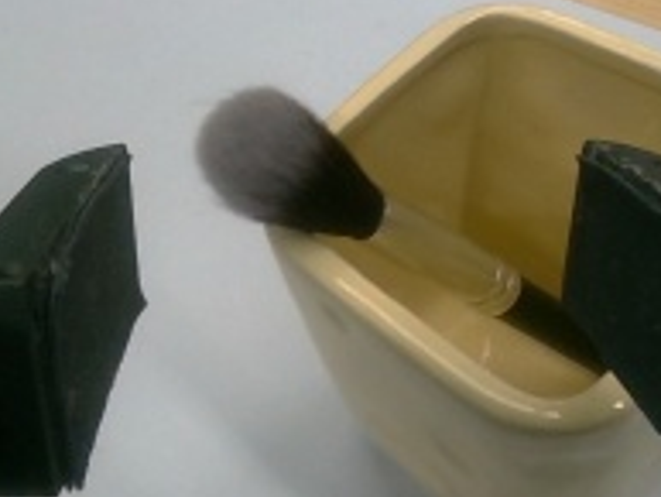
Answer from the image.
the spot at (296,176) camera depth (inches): 5.4
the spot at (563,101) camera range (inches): 6.9
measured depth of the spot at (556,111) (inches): 7.1
